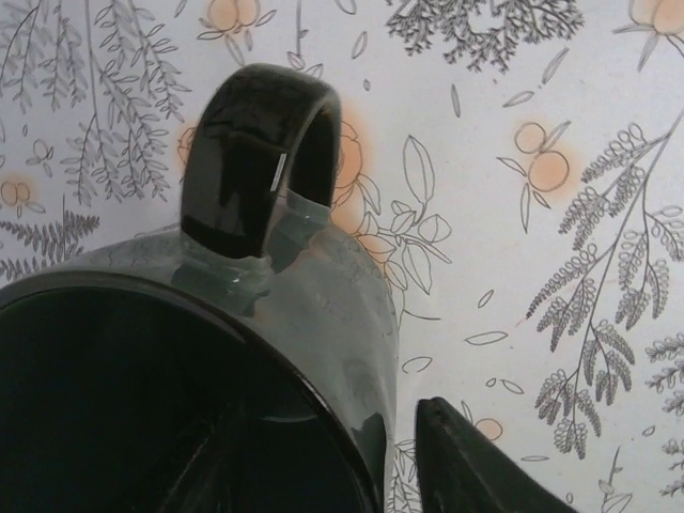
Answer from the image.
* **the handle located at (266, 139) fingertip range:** 59 mm
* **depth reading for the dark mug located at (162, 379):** 148 mm
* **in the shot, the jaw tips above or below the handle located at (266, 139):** Below
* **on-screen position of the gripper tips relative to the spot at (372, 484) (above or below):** Above
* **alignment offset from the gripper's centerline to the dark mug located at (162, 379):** Left by 53 mm; down by 27 mm
